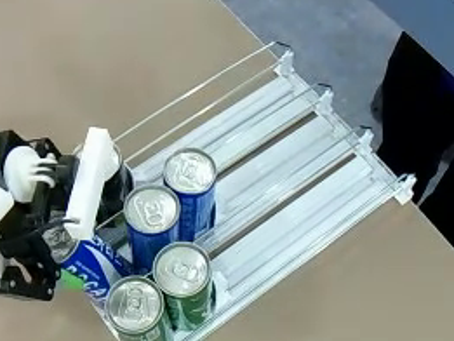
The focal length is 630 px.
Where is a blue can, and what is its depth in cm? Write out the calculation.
Location: (150, 209)
Endpoints: (127, 230), (178, 230)
Span in pixels = 178 - 127 = 51 px
Actual span ≈ 4.7 cm
Distance = focal length · actual span / span in pixels = 630 · 4.7 / 51 = 58.1 cm
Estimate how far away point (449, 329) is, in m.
0.69
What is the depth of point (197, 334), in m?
0.66
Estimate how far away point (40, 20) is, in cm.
81.4
